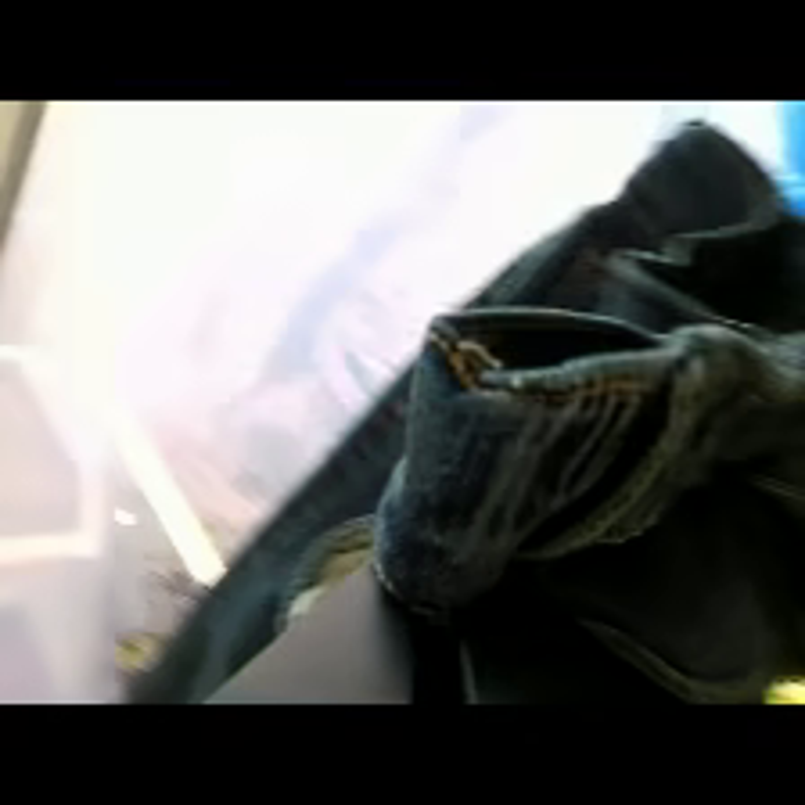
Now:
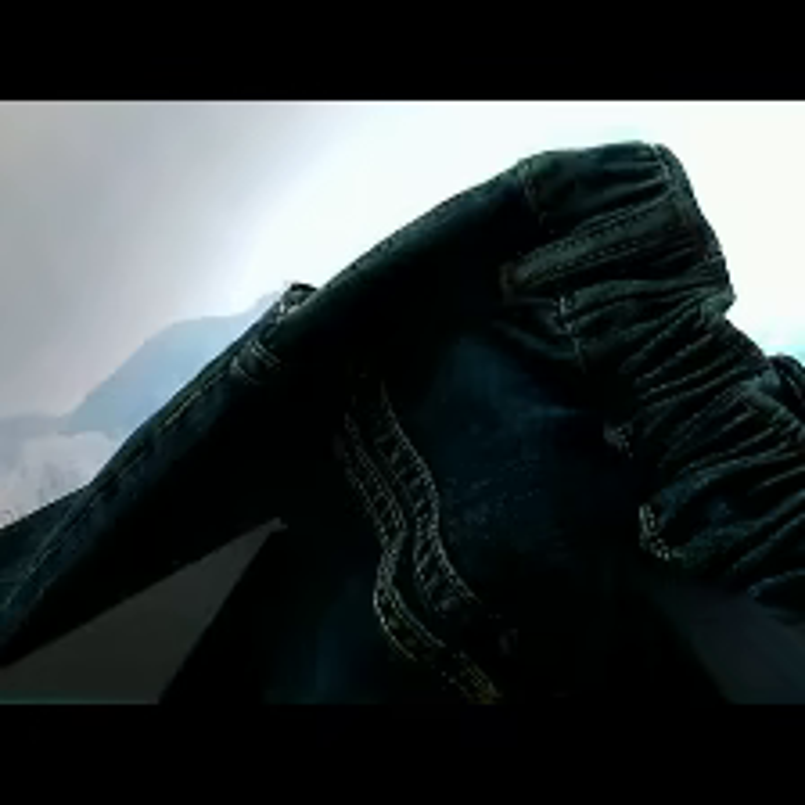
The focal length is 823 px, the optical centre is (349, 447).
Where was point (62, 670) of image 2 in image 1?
on the gripper
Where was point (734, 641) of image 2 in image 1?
on the gripper
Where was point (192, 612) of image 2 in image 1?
on the gripper
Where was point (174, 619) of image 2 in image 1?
on the gripper
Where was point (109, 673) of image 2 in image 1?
on the gripper
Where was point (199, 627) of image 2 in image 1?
on the gripper
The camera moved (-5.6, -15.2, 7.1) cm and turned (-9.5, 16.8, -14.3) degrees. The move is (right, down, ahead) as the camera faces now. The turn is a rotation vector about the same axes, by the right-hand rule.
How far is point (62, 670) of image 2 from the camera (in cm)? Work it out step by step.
Same point in image 1: it moves with the camera, so can't triangulate
Depth by eye: about 10.5 cm
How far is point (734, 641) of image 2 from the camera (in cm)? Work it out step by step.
Same point in image 1: it moves with the camera, so can't triangulate
Depth by eye: about 11.3 cm
